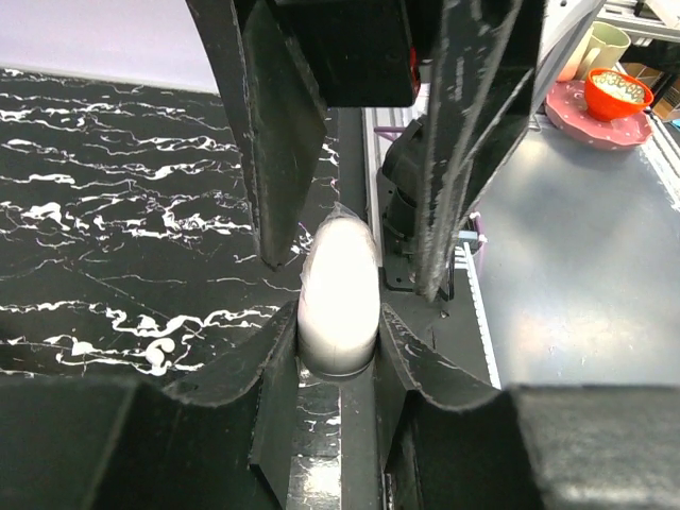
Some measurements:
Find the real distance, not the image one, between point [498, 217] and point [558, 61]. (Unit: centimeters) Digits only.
30.3
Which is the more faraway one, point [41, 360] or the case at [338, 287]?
point [41, 360]
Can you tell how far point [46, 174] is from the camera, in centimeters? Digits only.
51.0
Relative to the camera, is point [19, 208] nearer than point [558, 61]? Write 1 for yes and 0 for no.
1
